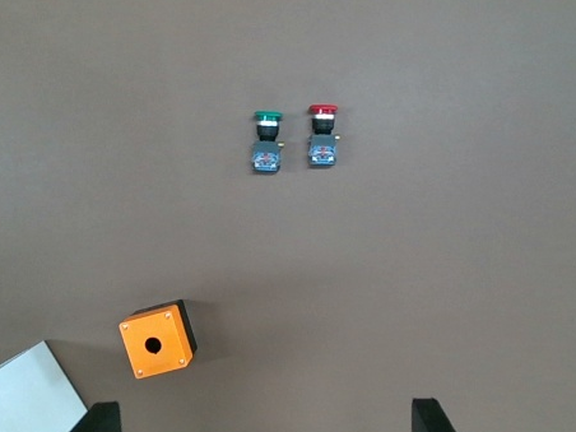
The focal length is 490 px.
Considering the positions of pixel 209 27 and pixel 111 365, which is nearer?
pixel 209 27

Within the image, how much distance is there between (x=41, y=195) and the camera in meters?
0.694

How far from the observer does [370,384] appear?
69.9 cm

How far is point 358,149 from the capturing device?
0.671 meters

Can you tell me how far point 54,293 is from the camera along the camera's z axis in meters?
0.705

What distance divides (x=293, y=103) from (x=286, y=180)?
103 mm

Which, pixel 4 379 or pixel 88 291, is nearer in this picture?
pixel 4 379

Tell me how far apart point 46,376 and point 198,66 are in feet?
1.533

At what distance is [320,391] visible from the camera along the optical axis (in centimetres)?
70.3

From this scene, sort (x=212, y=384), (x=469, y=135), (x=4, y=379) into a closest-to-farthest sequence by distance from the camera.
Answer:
(x=4, y=379), (x=469, y=135), (x=212, y=384)

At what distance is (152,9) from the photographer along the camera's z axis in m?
0.665

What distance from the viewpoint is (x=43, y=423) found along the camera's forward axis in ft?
2.016

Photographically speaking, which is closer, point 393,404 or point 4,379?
point 4,379

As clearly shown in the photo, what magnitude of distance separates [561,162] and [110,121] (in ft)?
2.026

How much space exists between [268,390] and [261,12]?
52.5cm

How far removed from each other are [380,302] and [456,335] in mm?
120

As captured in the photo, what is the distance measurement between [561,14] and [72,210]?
2.339ft

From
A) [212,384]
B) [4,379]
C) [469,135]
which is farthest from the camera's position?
[212,384]

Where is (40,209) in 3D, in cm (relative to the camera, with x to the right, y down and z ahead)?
(-34.7, -0.9, 69.6)

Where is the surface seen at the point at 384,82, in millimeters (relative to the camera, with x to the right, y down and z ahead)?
(129, -179, 661)

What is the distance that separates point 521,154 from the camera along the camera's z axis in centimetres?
66.2

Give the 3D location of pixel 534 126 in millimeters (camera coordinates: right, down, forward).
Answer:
(333, -120, 658)

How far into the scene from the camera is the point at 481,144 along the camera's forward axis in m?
0.663
